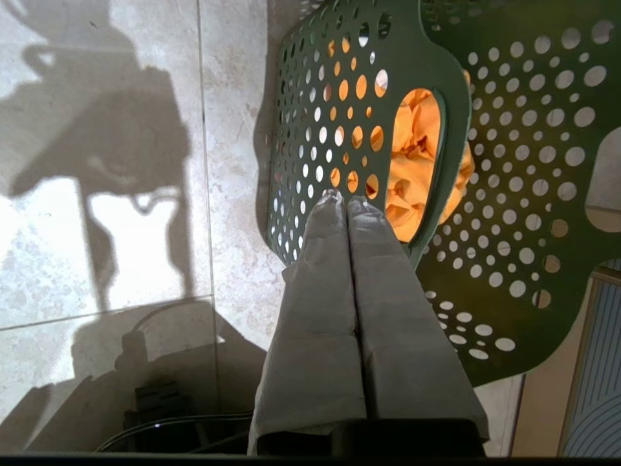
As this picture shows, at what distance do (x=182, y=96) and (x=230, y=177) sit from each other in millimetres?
123

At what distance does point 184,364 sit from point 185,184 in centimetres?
26.8

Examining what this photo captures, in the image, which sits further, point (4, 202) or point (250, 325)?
point (250, 325)

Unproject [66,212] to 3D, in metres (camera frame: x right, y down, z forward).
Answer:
(-0.299, -0.025, 0.510)

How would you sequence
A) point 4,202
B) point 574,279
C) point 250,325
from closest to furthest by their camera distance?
point 574,279, point 4,202, point 250,325

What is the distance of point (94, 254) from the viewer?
534 mm

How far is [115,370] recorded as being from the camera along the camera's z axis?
57.3 cm

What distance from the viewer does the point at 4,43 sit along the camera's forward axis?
1.483 feet

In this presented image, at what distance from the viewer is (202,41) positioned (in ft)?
1.812

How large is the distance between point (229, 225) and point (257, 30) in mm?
273

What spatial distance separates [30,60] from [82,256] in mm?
232

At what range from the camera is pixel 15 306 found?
0.500 metres

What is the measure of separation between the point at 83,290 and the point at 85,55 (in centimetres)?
28.7

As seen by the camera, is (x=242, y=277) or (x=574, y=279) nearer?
(x=574, y=279)

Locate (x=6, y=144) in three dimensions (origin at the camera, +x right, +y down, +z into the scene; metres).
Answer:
(-0.342, -0.100, 0.467)

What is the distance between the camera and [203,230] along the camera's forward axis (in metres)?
0.600

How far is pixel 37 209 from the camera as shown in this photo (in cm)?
49.4

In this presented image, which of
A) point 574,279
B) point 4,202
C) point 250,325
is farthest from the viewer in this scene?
point 250,325

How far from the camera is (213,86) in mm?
568

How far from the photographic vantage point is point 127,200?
54.2cm

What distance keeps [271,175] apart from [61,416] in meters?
0.427

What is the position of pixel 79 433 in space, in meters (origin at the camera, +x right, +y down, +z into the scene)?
(-0.315, 0.275, 0.563)
